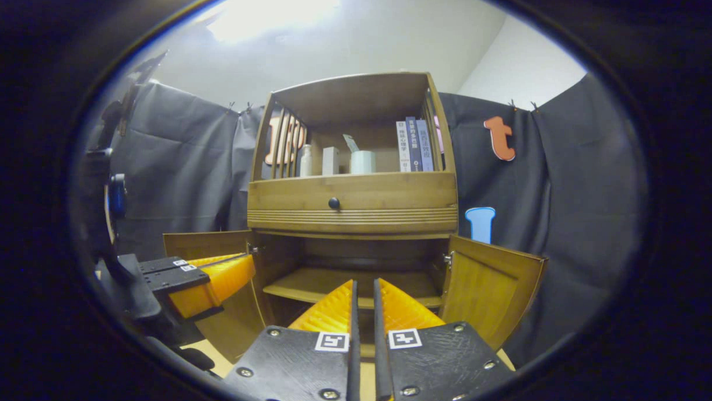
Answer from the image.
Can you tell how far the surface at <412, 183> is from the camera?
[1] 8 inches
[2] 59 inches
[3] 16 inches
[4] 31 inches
3
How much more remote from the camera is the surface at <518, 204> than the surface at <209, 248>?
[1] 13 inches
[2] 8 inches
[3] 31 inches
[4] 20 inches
1
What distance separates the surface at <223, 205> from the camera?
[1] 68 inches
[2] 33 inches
2
